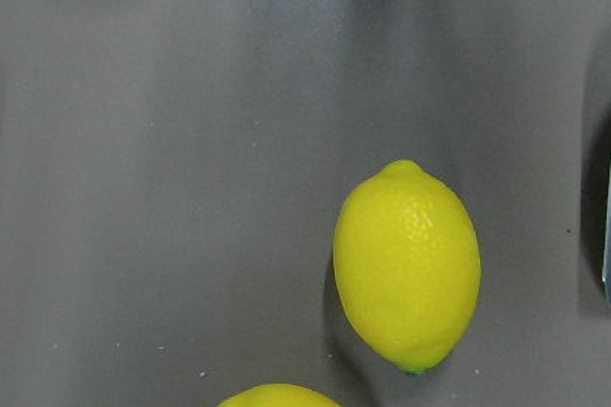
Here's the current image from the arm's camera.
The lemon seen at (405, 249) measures 0.073 m across.
